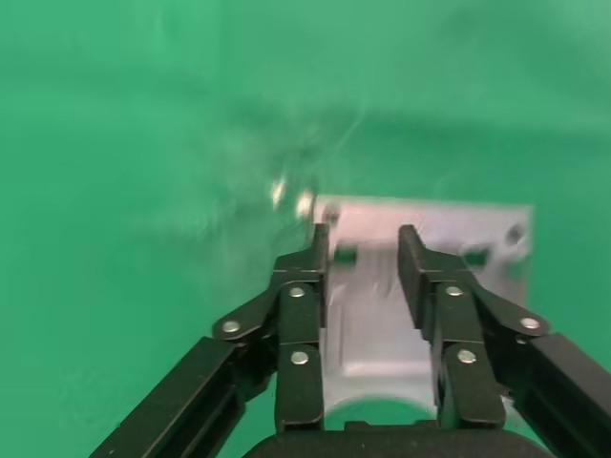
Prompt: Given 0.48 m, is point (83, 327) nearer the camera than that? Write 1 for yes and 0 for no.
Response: 1

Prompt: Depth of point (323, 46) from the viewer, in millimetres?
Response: approximately 250 mm

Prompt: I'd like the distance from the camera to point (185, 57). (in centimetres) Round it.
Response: approximately 25 cm

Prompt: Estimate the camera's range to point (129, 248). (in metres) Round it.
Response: approximately 0.24 m

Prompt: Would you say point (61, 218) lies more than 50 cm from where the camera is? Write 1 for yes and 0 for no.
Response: 0

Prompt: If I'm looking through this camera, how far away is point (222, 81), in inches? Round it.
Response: approximately 10 in

